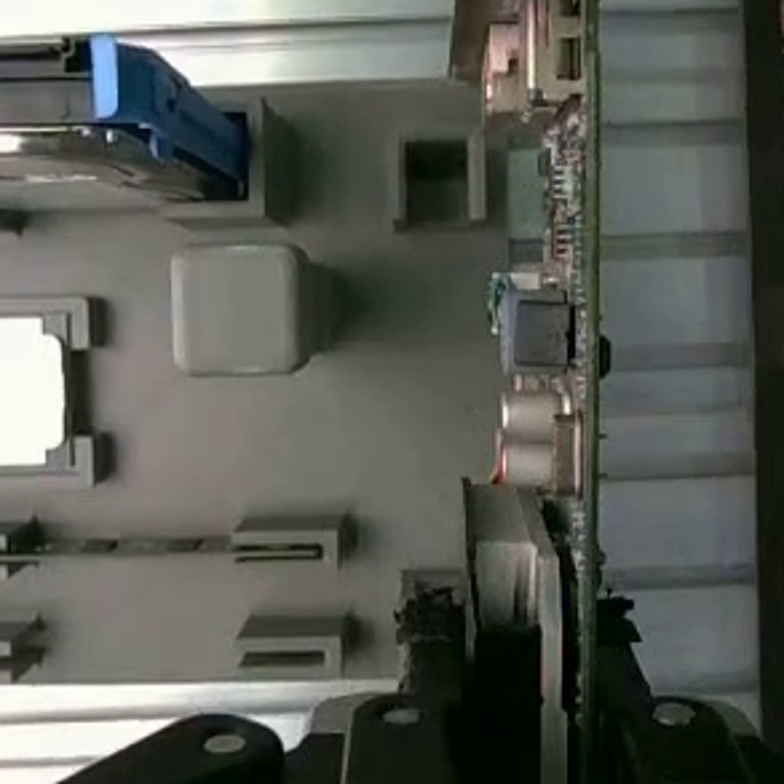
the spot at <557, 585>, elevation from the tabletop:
0.237 m
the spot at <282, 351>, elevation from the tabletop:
0.140 m
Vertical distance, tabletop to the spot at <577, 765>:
0.244 m
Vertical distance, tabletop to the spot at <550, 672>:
0.243 m
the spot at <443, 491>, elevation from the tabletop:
0.000 m
